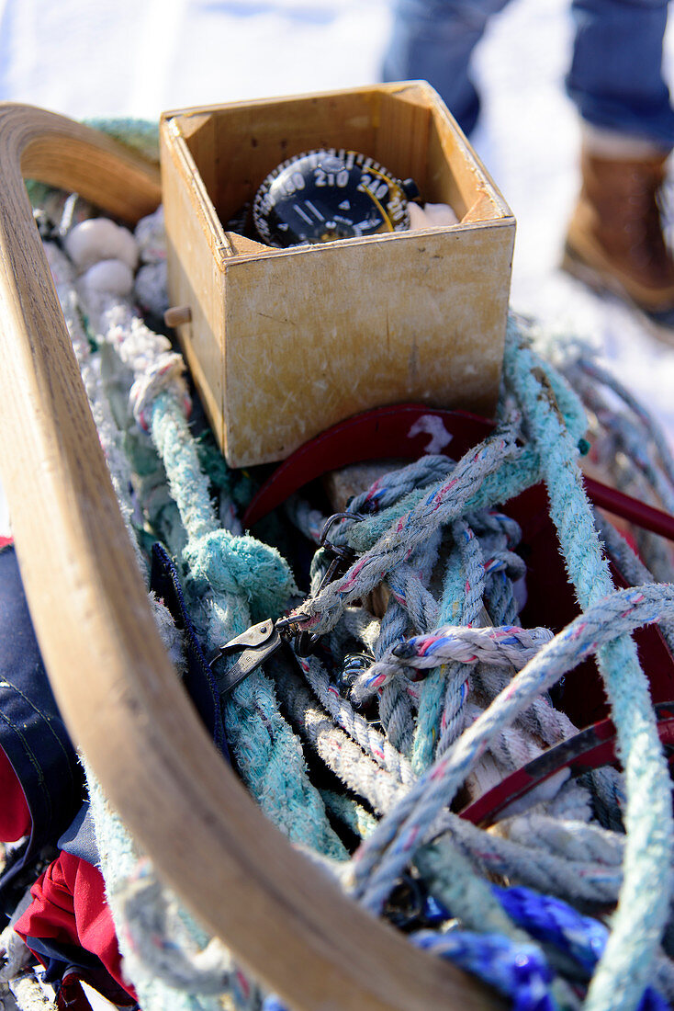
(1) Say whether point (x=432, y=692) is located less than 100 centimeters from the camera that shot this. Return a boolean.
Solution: true
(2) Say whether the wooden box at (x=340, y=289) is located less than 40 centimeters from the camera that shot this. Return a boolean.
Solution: false
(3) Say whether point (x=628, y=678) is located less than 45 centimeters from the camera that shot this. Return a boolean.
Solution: false
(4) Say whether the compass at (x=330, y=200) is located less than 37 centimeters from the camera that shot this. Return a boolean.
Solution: false
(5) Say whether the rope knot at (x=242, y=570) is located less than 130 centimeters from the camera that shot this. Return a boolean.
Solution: true
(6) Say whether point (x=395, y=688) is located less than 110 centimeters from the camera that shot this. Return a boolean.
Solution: true
